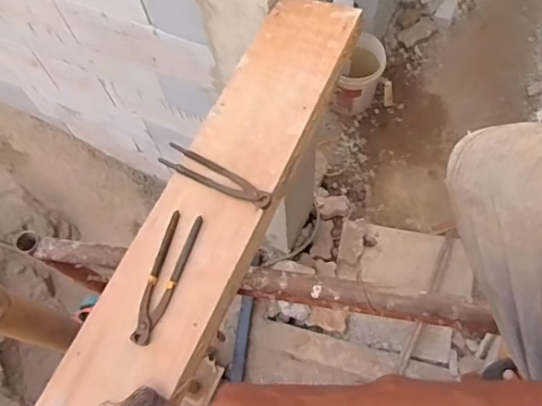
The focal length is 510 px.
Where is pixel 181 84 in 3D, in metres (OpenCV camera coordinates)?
(-0.310, -0.411, 1.785)

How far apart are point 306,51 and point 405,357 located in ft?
6.74

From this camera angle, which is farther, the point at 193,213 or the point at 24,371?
the point at 24,371

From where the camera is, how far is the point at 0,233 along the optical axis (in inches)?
99.19

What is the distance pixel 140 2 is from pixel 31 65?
1034mm

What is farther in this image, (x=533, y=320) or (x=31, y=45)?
(x=31, y=45)

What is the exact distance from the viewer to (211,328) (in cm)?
83.0

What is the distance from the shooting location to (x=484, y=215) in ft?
1.53

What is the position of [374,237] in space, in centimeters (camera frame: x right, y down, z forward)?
(57.4, 19.2, 286.0)

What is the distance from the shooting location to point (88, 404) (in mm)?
768

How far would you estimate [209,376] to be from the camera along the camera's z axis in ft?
8.50

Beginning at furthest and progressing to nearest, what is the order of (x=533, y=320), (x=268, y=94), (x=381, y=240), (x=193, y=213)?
(x=381, y=240), (x=268, y=94), (x=193, y=213), (x=533, y=320)

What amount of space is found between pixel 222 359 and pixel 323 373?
51.3 centimetres

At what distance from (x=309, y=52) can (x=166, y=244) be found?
478 millimetres

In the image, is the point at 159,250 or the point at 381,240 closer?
the point at 159,250

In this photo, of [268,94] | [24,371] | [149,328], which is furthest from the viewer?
[24,371]

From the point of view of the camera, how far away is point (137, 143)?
8.391 feet

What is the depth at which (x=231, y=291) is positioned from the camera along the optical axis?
869 mm

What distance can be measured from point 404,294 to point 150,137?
5.647 feet

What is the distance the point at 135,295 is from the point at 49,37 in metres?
1.45

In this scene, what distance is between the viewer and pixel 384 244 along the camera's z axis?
9.336ft

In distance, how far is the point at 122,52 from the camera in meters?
1.75

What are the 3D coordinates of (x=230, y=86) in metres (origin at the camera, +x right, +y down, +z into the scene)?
(-0.081, -0.233, 1.026)
